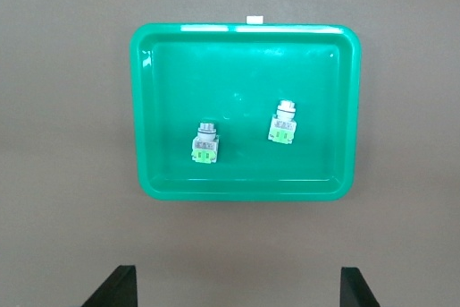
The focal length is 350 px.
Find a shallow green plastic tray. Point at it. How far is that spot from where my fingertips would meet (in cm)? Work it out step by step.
Where the fingertips would meet: at (240, 274), depth ≈ 16.4 cm
Shallow green plastic tray: at (226, 76), depth ≈ 53.0 cm
Forward = object depth - fingertip depth = 53.0 - 16.4 = 36.6 cm
Right of the fingertips ≈ -4.4 cm
Down from the fingertips ≈ -16.5 cm
Total distance = √(forward² + right² + down²) = √(36.6² + (-4.4)² + (-16.5)²) = 40.4 cm
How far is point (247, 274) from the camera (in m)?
0.600
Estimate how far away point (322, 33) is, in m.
0.495
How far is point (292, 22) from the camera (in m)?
0.515
